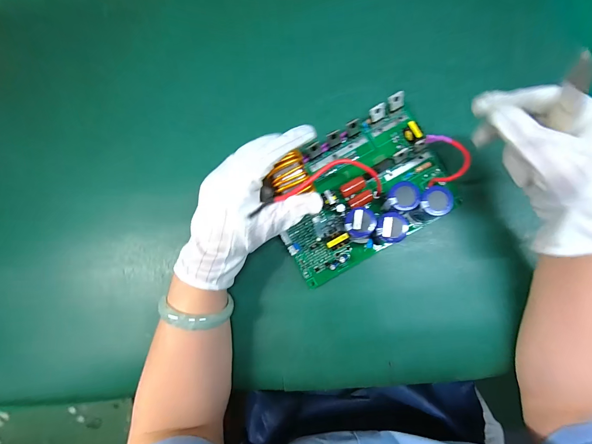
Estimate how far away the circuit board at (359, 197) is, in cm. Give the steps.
Opposite edges: (281, 241), (459, 141)
Real size ≈ 21.1 cm
Size in the image = √((459 − 281)² + (241 − 141)²) = 204 px
Focal length ≈ 280 px
Distance = focal length × real size / size in the image = 280 × 21.1 / 204 = 29.0 cm
